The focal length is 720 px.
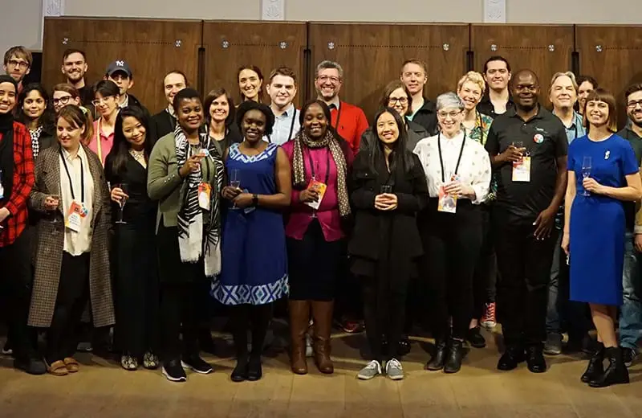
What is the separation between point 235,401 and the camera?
3.26m

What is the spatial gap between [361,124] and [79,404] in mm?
2294

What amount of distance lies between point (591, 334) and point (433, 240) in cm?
144

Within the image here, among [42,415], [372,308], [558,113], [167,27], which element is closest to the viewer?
[42,415]

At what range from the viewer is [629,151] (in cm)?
356

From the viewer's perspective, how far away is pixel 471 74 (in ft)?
14.0

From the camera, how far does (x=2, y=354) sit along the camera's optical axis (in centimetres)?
397

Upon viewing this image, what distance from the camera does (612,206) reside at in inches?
140

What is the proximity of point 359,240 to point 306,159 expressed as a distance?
49 cm

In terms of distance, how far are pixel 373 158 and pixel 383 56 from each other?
214cm

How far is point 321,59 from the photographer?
554cm

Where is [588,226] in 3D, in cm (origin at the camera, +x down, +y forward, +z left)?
(9, 358, -132)

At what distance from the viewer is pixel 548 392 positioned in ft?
11.2

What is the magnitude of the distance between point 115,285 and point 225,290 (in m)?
0.67

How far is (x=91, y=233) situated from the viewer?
3664mm

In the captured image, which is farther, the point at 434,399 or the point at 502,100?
the point at 502,100

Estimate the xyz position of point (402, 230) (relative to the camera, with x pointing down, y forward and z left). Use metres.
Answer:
(0.11, 3.58, -0.40)

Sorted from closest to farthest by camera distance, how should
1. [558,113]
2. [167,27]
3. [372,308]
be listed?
[372,308] → [558,113] → [167,27]

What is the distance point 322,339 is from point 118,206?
1.25 metres

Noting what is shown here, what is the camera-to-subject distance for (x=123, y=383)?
3490mm

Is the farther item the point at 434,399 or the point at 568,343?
the point at 568,343

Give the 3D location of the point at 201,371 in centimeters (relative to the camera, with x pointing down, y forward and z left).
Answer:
(82, 367, 61)
